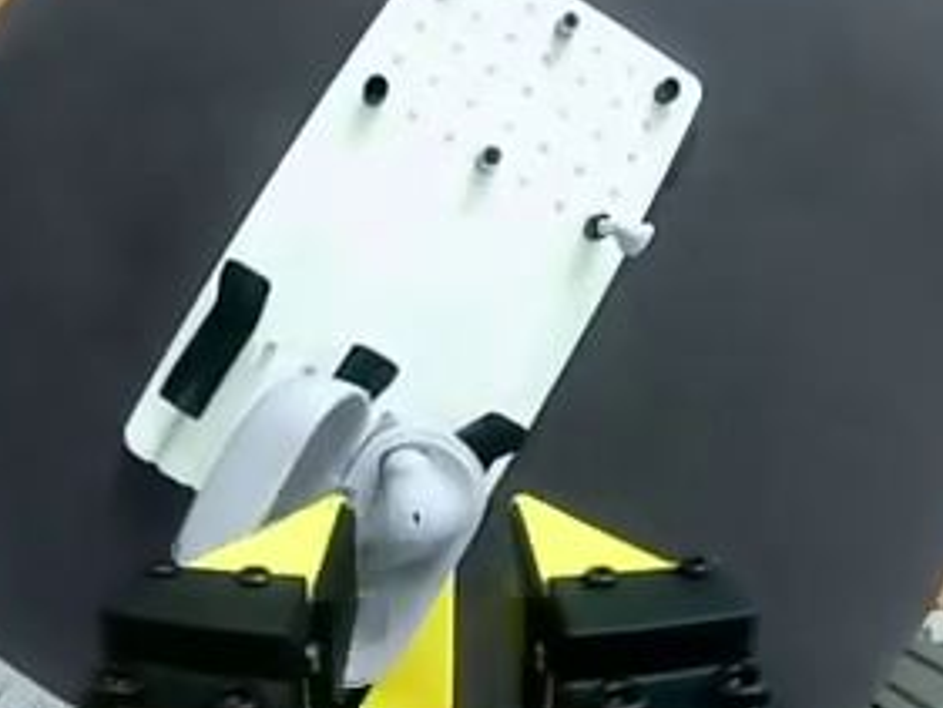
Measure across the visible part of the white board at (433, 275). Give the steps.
Real size ≈ 15.7 cm
Edge pixels: (276, 172), (565, 362)
Apparent size = √((565 - 276)² + (362 - 172)²) = 346 px
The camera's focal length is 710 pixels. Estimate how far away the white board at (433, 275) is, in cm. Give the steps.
Depth = focal length · real size / apparent size = 710 · 15.7 / 346 = 32.2 cm
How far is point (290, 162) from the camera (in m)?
0.310
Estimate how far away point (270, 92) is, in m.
0.317
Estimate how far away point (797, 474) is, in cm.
34.0
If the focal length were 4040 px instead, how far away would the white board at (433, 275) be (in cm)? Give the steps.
Depth = focal length · real size / apparent size = 4040 · 15.7 / 346 = 183.3 cm
